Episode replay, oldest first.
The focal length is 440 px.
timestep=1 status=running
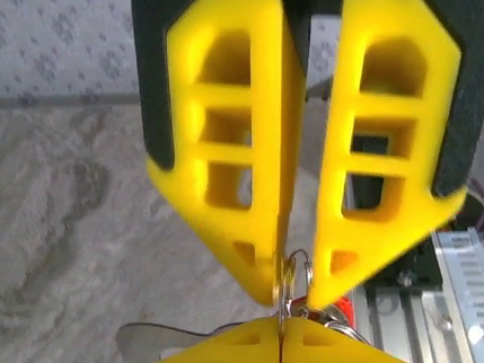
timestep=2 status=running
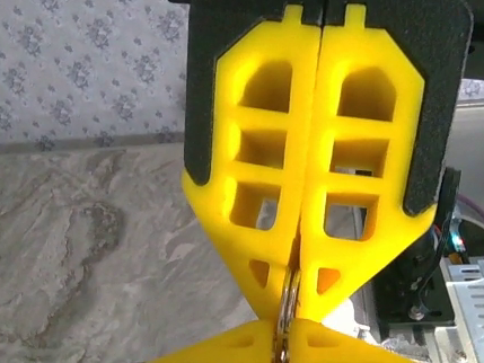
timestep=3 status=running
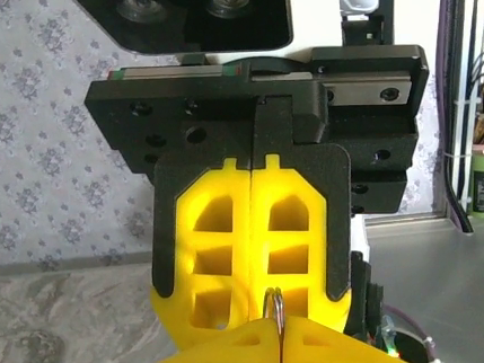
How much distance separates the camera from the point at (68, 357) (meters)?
Around 0.556 m
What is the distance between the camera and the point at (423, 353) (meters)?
Around 0.486 m
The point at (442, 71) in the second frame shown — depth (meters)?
Around 0.078 m
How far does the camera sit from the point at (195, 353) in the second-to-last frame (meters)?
Around 0.076 m
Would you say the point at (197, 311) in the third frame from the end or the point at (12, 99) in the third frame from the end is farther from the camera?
The point at (12, 99) in the third frame from the end
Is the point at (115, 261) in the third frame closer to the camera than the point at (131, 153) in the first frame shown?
No
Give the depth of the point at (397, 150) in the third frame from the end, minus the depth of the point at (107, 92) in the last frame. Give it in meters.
-0.053 m
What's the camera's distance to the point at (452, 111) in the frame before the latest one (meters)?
Around 0.078 m
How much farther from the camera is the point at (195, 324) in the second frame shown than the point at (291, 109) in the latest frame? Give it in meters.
0.318 m
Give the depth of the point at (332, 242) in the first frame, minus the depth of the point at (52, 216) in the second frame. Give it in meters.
-0.535 m
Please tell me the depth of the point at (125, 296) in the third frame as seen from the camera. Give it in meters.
Around 0.655 m
